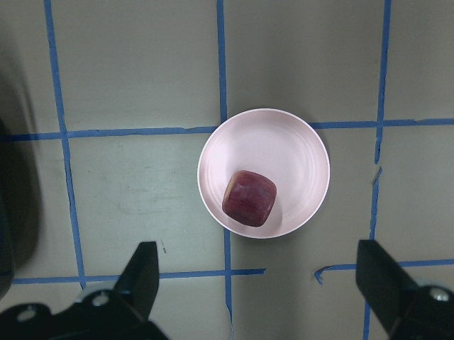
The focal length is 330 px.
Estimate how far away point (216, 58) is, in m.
0.480
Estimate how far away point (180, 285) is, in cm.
55.1
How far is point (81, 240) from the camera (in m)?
0.528
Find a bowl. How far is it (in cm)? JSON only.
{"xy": [267, 142], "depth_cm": 50.6}
